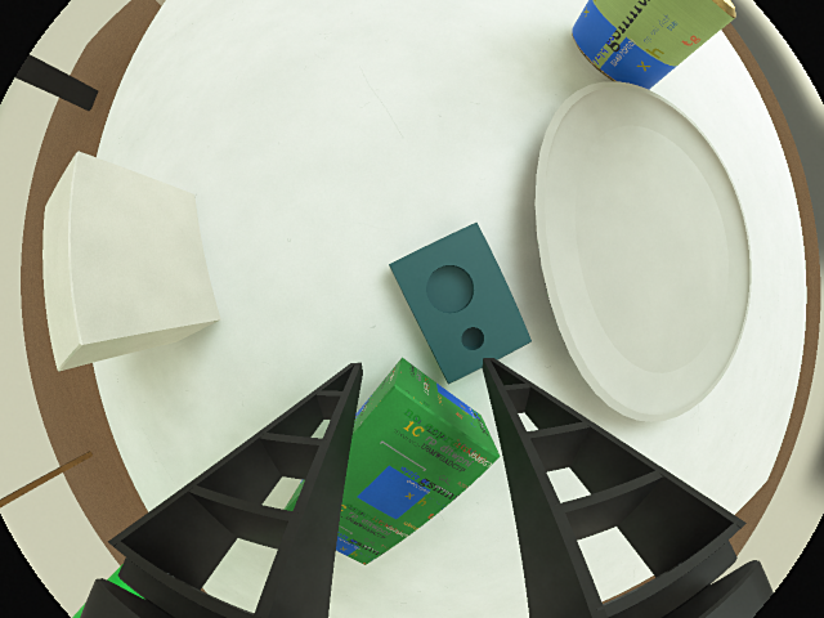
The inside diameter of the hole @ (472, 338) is 10 millimetres.
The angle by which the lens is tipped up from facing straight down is 4 degrees.
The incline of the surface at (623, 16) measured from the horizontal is 90 degrees.
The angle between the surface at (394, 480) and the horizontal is 0 degrees.
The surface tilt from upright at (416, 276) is 90 degrees.
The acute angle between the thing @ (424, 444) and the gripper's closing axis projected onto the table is 50 degrees.
